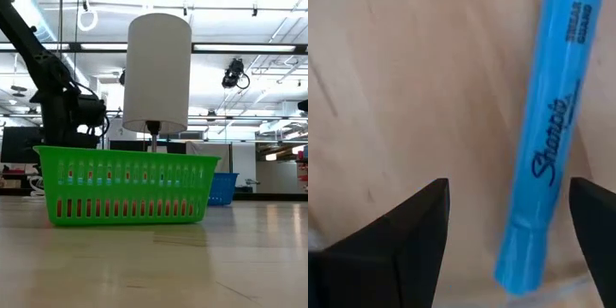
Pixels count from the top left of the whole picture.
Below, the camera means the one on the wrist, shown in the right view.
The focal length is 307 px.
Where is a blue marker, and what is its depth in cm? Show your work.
Pixel: (550, 138)
Edge pixels: (523, 123), (571, 133)
Size in pixels = sqrt((571 - 523)**2 + (133 - 123)**2) = 49 px
Actual size ~ 1.6 cm
Distance = focal length * actual size / size in pixels = 307 * 1.6 / 49 = 10.0 cm
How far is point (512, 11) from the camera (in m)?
0.11
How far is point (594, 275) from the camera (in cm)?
8.8
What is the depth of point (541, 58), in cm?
9.8
